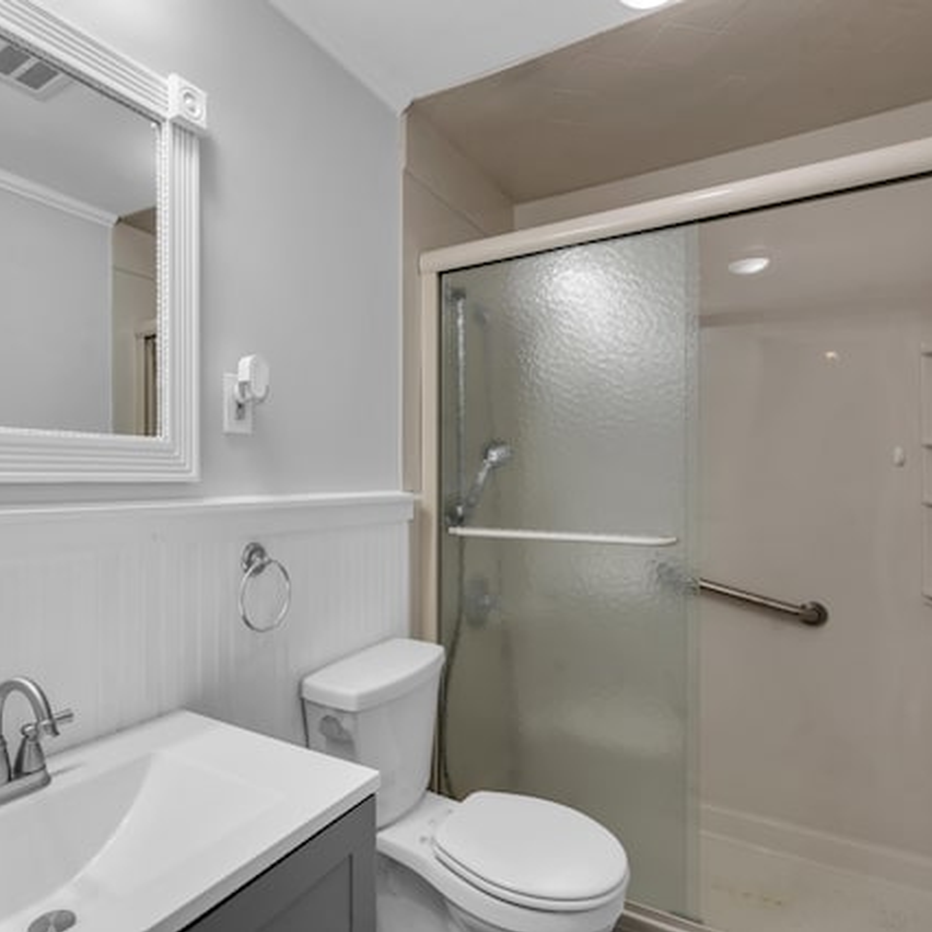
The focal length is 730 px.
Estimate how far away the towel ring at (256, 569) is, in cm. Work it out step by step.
Endpoints: (262, 543), (254, 633)
True size ≈ 18.0 cm
Size in pixels = √((262 − 254)² + (633 − 543)²) = 90 px
Distance = focal length × true size / size in pixels = 730 × 18.0 / 90 = 146.0 cm
